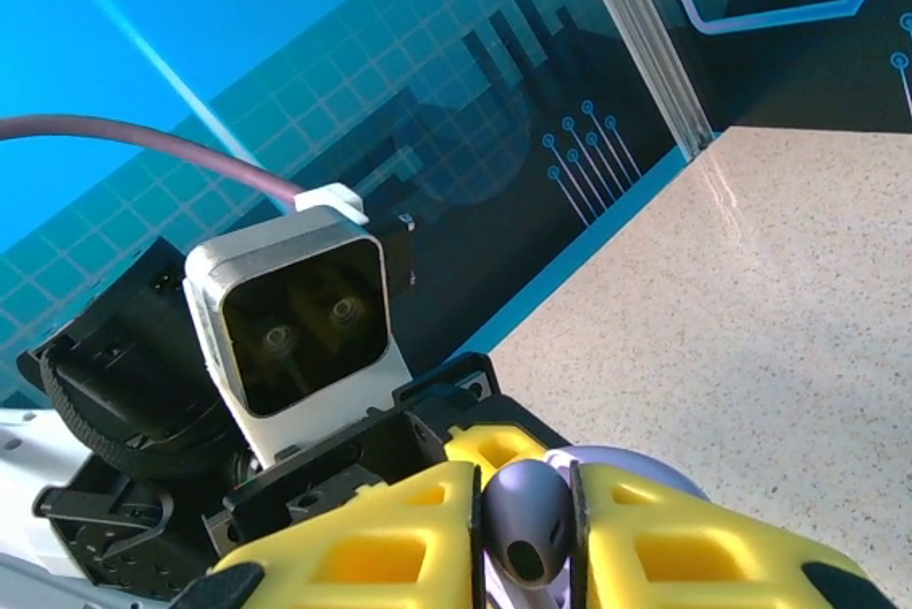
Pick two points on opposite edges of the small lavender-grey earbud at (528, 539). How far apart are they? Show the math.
Actual size ≈ 1.6 cm
Edges: (528, 461), (528, 587)
Size in the image = 587 − 461 = 126 px
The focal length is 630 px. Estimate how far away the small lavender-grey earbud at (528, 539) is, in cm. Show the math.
Depth = focal length × actual size ÷ size in the image = 630 × 1.6 ÷ 126 = 8.0 cm
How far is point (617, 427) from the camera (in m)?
0.57
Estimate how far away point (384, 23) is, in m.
0.72
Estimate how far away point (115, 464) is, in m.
0.21
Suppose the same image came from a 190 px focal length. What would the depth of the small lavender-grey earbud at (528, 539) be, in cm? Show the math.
Depth = focal length × actual size ÷ size in the image = 190 × 1.6 ÷ 126 = 2.4 cm
